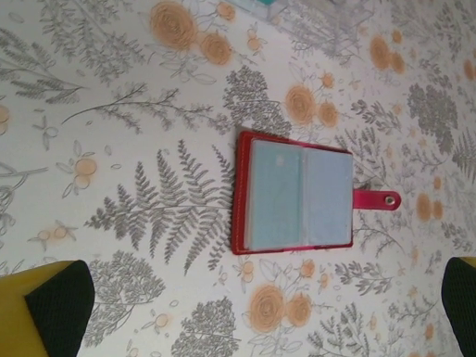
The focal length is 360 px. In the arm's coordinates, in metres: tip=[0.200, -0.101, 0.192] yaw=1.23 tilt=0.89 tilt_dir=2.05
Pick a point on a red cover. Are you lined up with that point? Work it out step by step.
Red cover: pixel (366, 198)
Spot straight below the gripper: (87, 232)
Offset right in the picture ≈ 0.282 m
Offset up in the picture ≈ 0.017 m
Picture right, in the arm's axes = (cos(yaw), sin(yaw)) = (cos(1.23), sin(1.23)) = (0.334, 0.942)
Picture up, in the arm's axes = (-sin(yaw), cos(yaw)) = (-0.942, 0.334)
Move = offset right × picture right + offset up × picture up = 0.282 × (0.334, 0.942) + 0.017 × (-0.942, 0.334) = (0.078, 0.271) m
New position = tip + move = (0.200, -0.101) + (0.078, 0.271) = (0.278, 0.170) m
Distance to move = √(0.078² + 0.271²) = 0.282 m
Lined up (within 0.02 m)? 0.282 ≥ 0.02, so no
